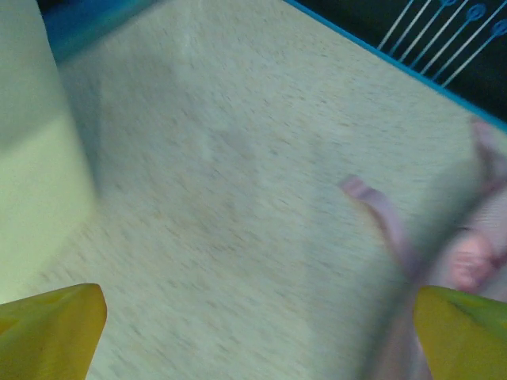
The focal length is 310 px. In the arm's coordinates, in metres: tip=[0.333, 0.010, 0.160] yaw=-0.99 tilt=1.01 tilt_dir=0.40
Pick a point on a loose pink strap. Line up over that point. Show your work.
Loose pink strap: at (380, 214)
Where the gripper would land: (202, 336)
Gap right in the image ≈ 0.166 m
Gap up in the image ≈ 0.115 m
Image right, in the arm's axes = (cos(yaw), sin(yaw)) = (cos(-0.99), sin(-0.99)) = (0.549, -0.836)
Image up, in the arm's axes = (-sin(yaw), cos(yaw)) = (0.836, 0.549)
Move = gap right * image right + gap up * image up = 0.166 * (0.549, -0.836) + 0.115 * (0.836, 0.549) = (0.187, -0.076) m
New position = tip + move = (0.333, 0.010) + (0.187, -0.076) = (0.520, -0.066) m
Distance to move = sqrt(0.187^2 + (-0.076)^2) = 0.202 m
Lined up before the move (within 0.02 m)? 0.202 >= 0.02, so no
